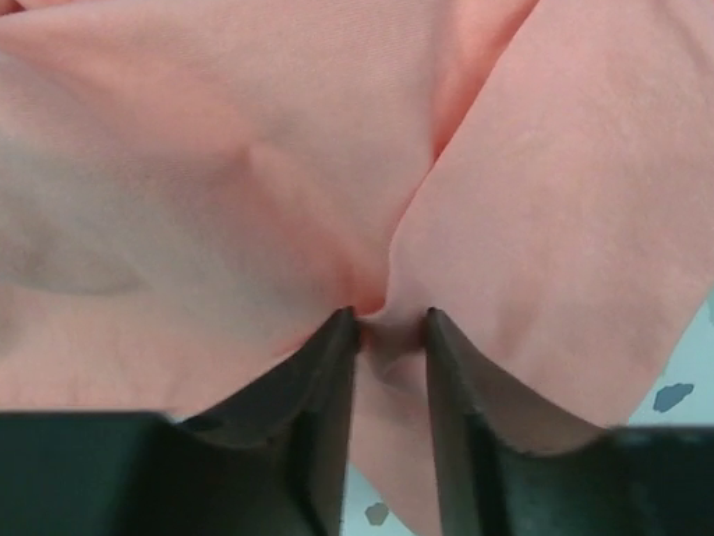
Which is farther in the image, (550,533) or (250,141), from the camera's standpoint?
(250,141)

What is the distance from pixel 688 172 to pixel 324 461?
0.408 feet

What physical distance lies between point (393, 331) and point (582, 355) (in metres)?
0.063

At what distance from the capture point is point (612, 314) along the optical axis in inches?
6.42

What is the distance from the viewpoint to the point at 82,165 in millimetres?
124

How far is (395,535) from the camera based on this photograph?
205 millimetres

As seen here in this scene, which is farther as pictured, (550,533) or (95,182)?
(95,182)

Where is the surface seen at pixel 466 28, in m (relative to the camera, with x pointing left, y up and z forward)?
(-0.029, 0.063, 0.142)

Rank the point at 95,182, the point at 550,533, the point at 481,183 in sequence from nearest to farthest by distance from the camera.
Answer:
the point at 550,533 → the point at 95,182 → the point at 481,183

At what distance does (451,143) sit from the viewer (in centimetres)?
14.6

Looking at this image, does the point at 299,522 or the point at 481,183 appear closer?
the point at 299,522

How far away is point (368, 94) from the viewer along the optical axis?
13.7cm

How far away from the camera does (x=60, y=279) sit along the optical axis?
16.5 cm

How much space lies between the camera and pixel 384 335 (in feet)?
0.517

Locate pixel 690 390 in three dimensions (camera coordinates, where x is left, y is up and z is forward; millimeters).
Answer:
(-121, -44, 190)

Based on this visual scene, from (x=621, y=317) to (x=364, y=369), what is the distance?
80mm

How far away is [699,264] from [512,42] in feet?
0.274

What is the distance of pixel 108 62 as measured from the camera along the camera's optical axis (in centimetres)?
13.3

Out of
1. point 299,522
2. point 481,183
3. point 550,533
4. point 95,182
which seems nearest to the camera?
point 550,533

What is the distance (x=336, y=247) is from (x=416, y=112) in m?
0.044

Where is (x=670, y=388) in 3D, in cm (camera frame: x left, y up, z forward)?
(-11.3, -4.4, 19.0)

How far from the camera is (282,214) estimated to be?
15.3cm

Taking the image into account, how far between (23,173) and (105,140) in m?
0.019
